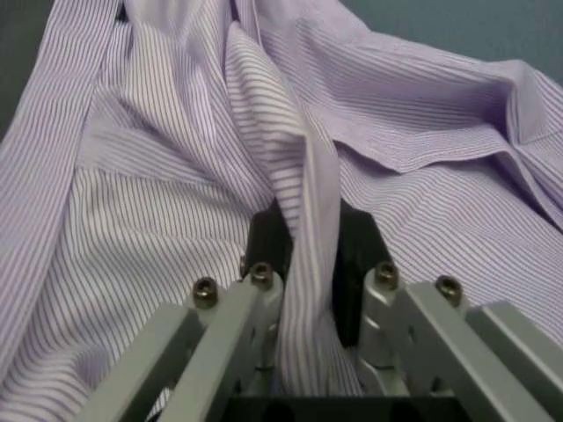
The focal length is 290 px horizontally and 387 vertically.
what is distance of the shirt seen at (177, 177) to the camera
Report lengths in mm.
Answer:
Roughly 162 millimeters.
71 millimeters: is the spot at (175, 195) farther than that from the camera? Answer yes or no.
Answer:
Yes.
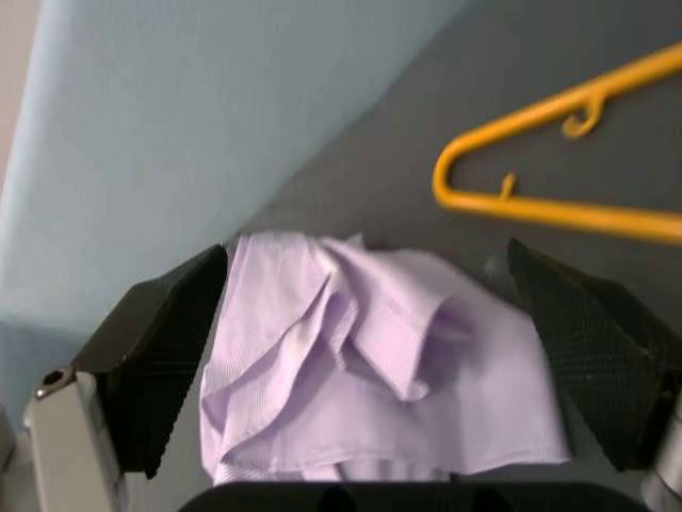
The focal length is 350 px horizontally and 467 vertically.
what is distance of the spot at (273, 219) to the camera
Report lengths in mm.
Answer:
Roughly 593 millimeters.
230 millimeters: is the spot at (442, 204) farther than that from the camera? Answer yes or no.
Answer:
Yes.
